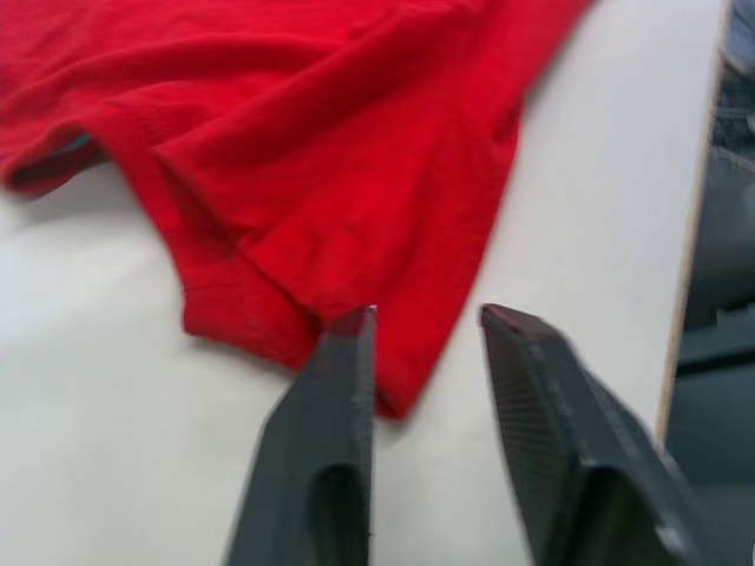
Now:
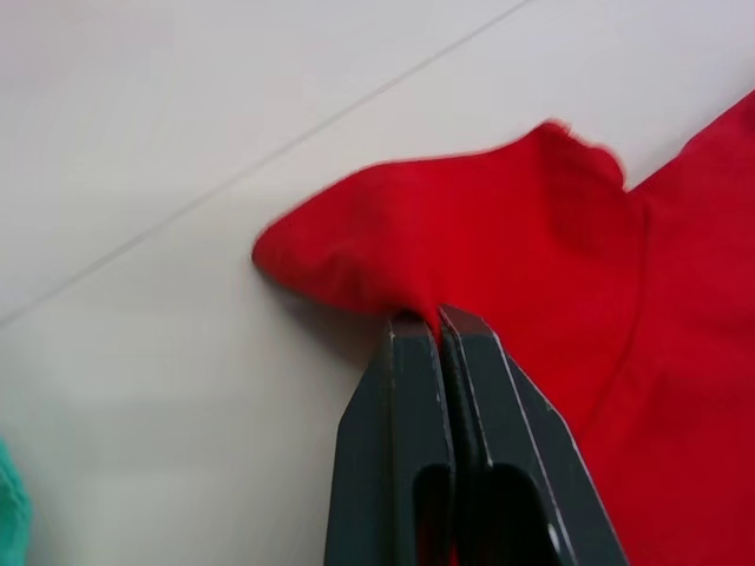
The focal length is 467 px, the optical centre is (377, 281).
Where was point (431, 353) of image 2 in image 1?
on the gripper
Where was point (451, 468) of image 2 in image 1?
on the gripper
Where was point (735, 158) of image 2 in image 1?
out of view
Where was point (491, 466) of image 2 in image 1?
on the gripper
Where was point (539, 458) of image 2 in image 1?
on the gripper
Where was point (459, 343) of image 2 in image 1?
on the gripper
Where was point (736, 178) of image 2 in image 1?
out of view
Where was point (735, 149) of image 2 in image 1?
out of view
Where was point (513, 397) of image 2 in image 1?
on the gripper
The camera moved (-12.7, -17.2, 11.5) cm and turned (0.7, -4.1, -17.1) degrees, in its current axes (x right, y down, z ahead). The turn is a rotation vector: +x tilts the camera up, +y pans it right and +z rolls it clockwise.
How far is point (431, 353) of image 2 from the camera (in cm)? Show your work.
Match in image 1: it moves with the camera, so can't triangulate
Estimated depth ≈ 6.9 cm
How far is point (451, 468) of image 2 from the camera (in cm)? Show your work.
Match in image 1: it moves with the camera, so can't triangulate
Estimated depth ≈ 5.5 cm
